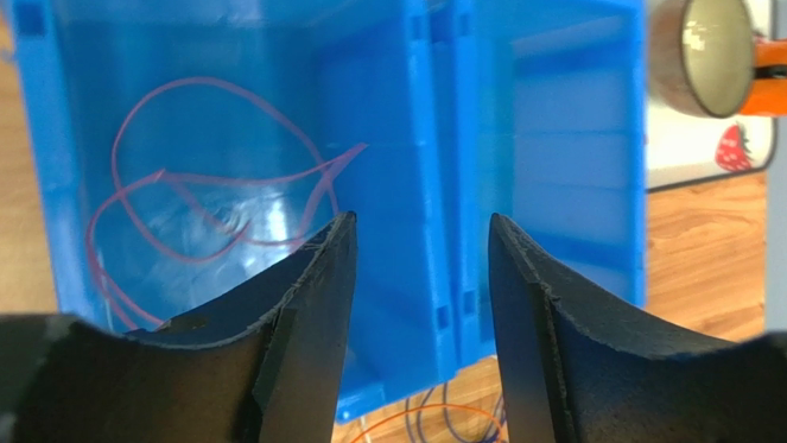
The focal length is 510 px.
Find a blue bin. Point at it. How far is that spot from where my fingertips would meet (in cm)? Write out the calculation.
Where the fingertips would meet: at (422, 226), depth ≈ 14.9 cm
Blue bin: at (152, 0), depth ≈ 22.7 cm
Ahead = object depth - fingertip depth = 22.7 - 14.9 = 7.8 cm
Right of the fingertips ≈ -12.1 cm
Down from the fingertips ≈ -9.1 cm
Distance = √(ahead² + right² + down²) = √(7.8² + (-12.1)² + (-9.1)²) = 17.0 cm
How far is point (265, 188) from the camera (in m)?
0.301
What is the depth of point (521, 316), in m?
0.095
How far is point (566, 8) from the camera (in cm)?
31.4
